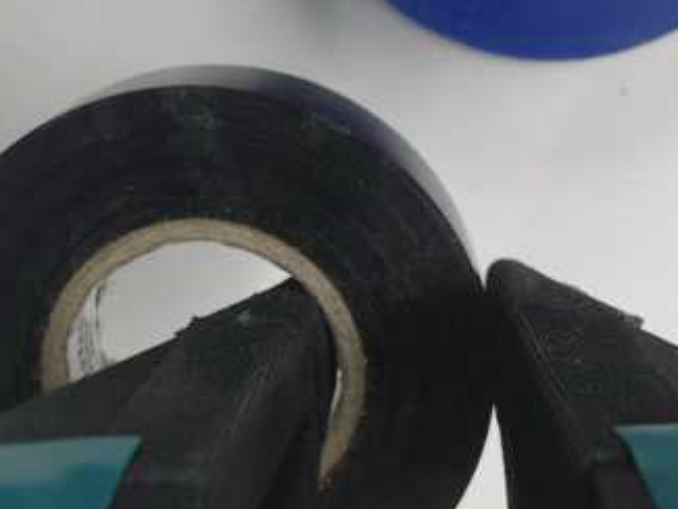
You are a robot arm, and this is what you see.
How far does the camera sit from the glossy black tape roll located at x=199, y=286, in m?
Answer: 0.211 m
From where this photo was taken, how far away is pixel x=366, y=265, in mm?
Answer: 133 mm
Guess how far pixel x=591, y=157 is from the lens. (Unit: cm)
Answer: 21.3 cm
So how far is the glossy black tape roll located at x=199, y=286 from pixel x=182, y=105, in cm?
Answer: 8.6 cm
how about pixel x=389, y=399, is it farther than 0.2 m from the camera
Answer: no
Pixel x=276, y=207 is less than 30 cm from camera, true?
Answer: yes
